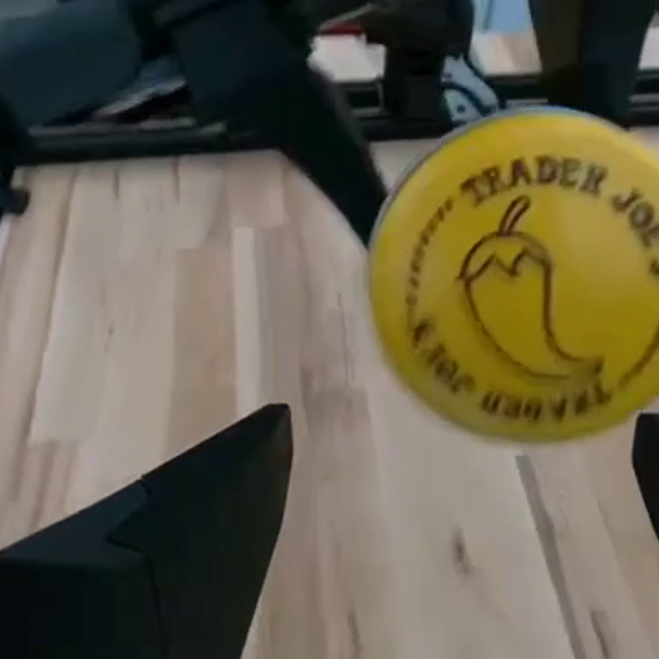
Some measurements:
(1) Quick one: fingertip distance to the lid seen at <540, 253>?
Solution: 0.042 m
